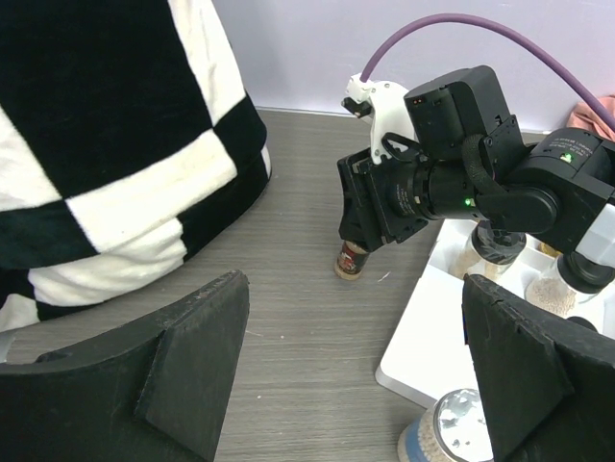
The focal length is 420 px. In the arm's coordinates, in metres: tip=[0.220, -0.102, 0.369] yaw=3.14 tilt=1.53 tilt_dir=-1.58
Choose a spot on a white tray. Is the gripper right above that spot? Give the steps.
White tray: pixel (425, 368)
Spot straight below the gripper: (299, 458)
Error right in the image: about 0.143 m
Error up in the image: about 0.100 m
Image right, in the arm's axes = (cos(yaw), sin(yaw)) = (cos(3.14), sin(3.14)) = (-1.000, 0.002)
Image up, in the arm's axes = (-sin(yaw), cos(yaw)) = (-0.002, -1.000)
Move = error right * image right + error up * image up = 0.143 * (-1.000, 0.002) + 0.100 * (-0.002, -1.000) = (-0.143, -0.100) m
Target = tip + move = (0.220, -0.102) + (-0.143, -0.100) = (0.077, -0.202) m
Length of the move = sqrt((-0.143)^2 + (-0.100)^2) = 0.174 m
Lined up (within 0.02 m)? 0.174 >= 0.02, so no
